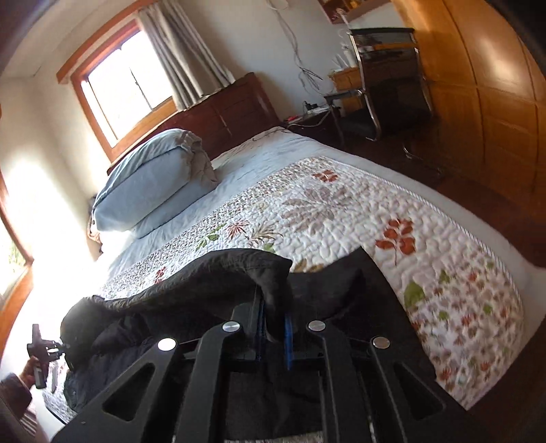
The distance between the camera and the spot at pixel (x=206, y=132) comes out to 161.4 centimeters.
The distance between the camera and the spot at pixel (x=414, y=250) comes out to 24.0 centimeters.
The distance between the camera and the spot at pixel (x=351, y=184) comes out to 44.3 centimeters.
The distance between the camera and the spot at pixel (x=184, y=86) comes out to 136.8 centimeters.
